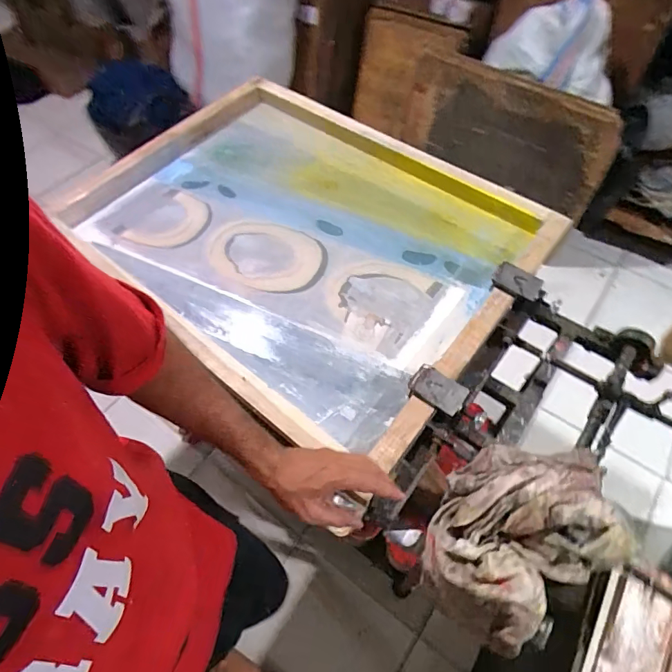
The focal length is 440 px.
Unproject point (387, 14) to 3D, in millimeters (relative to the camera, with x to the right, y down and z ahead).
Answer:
(216, -1347, 1848)

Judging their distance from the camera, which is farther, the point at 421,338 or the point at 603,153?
the point at 603,153

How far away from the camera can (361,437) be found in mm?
683

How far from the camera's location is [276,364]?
0.759 m

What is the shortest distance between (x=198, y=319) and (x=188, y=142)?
19.93 inches

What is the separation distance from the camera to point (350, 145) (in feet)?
3.464

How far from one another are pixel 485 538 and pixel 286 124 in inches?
40.02

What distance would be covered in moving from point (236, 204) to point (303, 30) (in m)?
1.090

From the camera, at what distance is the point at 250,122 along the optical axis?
111.4 centimetres

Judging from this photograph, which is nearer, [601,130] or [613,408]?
[613,408]

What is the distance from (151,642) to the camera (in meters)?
0.344

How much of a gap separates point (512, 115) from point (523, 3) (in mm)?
515

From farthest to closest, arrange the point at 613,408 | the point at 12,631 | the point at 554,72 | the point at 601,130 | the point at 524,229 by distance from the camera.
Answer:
the point at 554,72 > the point at 601,130 > the point at 524,229 > the point at 613,408 > the point at 12,631

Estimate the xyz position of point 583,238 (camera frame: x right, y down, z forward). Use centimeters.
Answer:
(106.4, -42.0, 189.5)

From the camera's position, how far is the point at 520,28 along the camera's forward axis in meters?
1.665

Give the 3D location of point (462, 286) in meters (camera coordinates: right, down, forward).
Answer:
(0.241, -0.094, 0.837)

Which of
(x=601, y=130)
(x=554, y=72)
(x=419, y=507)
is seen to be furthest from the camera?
(x=554, y=72)

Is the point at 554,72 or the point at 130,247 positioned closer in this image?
the point at 130,247

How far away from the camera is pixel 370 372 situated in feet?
2.439

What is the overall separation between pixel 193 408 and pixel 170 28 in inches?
87.42

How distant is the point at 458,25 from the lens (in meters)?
1.815

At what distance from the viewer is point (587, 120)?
4.770ft

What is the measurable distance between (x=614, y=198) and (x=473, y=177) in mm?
1316
